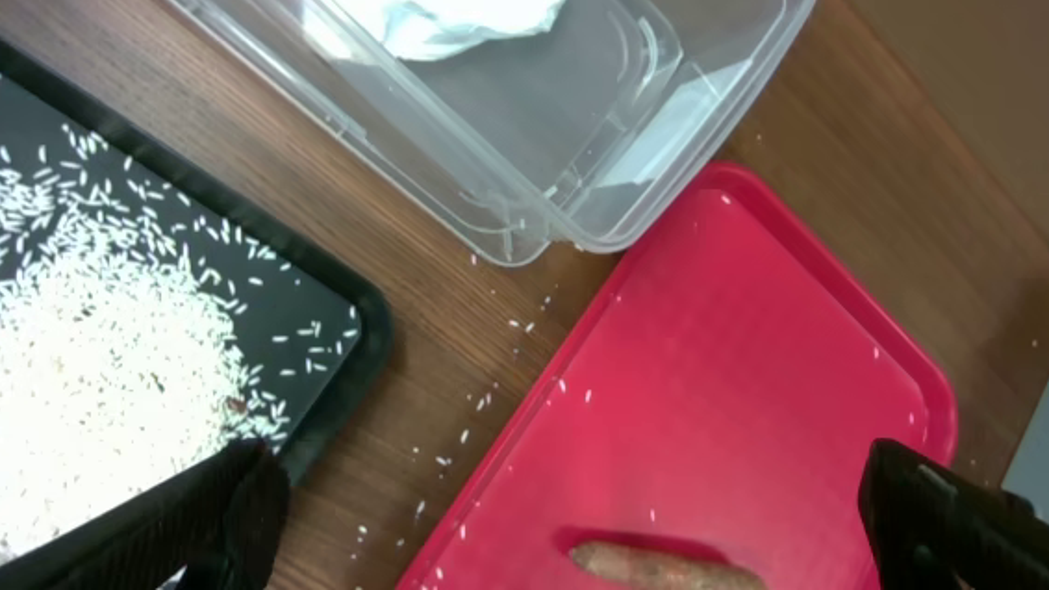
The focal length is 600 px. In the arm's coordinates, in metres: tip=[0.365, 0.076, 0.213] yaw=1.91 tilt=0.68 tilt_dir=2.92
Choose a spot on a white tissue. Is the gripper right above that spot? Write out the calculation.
White tissue: at (430, 8)
Going straight down, the gripper lands at: (394, 368)
Error right in the image ≈ 0.008 m
Error up in the image ≈ 0.181 m
Image right, in the arm's axes = (cos(yaw), sin(yaw)) = (cos(1.91), sin(1.91)) = (-0.333, 0.943)
Image up, in the arm's axes = (-sin(yaw), cos(yaw)) = (-0.943, -0.333)
Move = error right × image right + error up × image up = 0.008 × (-0.333, 0.943) + 0.181 × (-0.943, -0.333) = (-0.173, -0.053) m
New position = tip + move = (0.365, 0.076) + (-0.173, -0.053) = (0.192, 0.023) m
Distance to move = √((-0.173)² + (-0.053)²) = 0.181 m
Lined up (within 0.02 m)? 0.181 ≥ 0.02, so no
